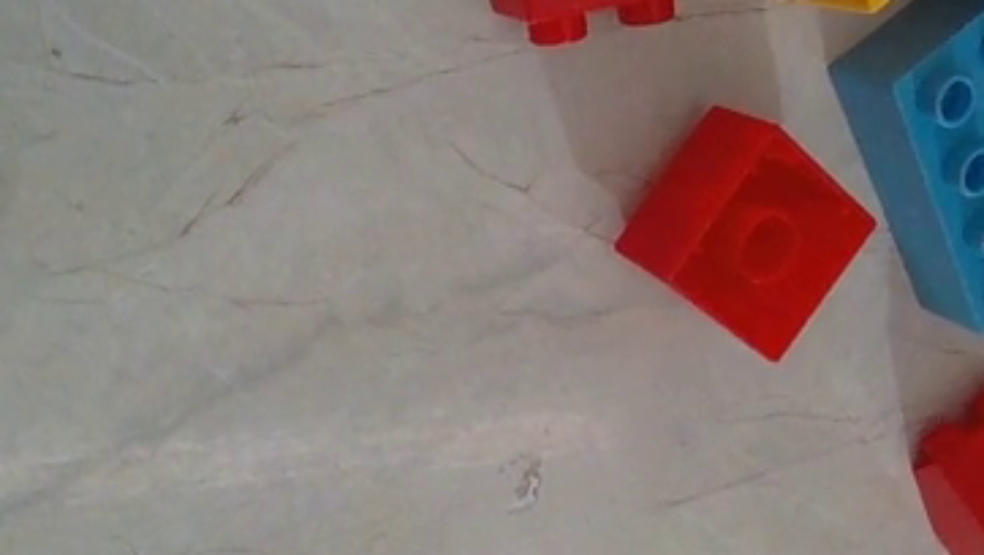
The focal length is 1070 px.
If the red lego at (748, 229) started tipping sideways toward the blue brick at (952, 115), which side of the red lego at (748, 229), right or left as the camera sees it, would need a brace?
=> Right.
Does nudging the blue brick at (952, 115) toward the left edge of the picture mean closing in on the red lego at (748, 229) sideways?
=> Yes.
